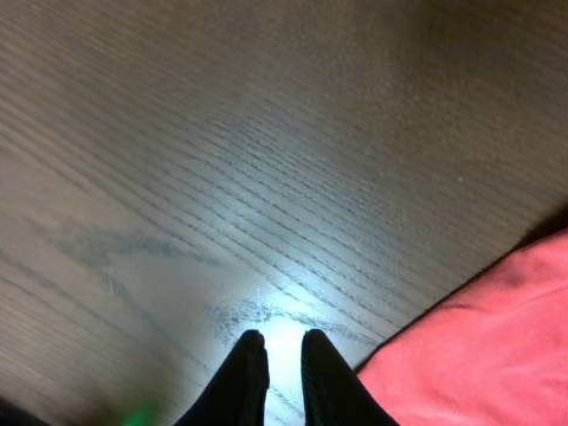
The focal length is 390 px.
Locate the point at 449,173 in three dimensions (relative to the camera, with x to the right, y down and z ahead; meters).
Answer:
(0.077, -0.019, 0.180)

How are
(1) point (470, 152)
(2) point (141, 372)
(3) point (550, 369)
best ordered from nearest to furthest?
(1) point (470, 152), (3) point (550, 369), (2) point (141, 372)

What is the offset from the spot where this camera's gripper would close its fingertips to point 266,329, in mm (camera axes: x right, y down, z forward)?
(-9, 34, 129)

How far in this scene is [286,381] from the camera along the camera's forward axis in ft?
0.761

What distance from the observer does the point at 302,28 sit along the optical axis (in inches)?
6.84

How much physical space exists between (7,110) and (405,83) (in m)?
0.214

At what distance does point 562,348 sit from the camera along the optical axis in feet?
0.631

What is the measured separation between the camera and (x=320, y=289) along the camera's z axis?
0.689 ft

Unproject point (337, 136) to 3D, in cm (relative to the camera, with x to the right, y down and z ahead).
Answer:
(2.6, -3.7, 18.5)

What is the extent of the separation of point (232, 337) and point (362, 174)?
0.124 m

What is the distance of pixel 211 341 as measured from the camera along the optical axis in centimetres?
23.4

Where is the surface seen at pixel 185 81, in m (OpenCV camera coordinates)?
(-0.049, -0.066, 0.190)

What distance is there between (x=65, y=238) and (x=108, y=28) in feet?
0.404

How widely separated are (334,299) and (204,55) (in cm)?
14.3

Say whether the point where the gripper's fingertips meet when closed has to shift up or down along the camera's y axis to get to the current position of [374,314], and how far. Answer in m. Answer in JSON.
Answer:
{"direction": "down", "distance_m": 0.021}

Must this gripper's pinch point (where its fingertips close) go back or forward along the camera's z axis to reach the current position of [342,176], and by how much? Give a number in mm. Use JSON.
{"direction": "forward", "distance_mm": 95}

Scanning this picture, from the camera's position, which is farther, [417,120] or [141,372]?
[141,372]

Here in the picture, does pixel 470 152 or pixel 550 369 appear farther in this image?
pixel 550 369

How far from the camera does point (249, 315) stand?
0.223 meters

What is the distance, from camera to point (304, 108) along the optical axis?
184 millimetres

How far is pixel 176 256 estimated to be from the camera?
22.1 cm

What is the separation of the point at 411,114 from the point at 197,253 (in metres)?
0.134

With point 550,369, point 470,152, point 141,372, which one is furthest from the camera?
point 141,372

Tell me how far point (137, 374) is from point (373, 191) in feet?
0.637

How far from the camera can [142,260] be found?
0.740ft

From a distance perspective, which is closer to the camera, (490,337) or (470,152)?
(470,152)

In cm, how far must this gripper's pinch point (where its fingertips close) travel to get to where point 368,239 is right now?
11.3
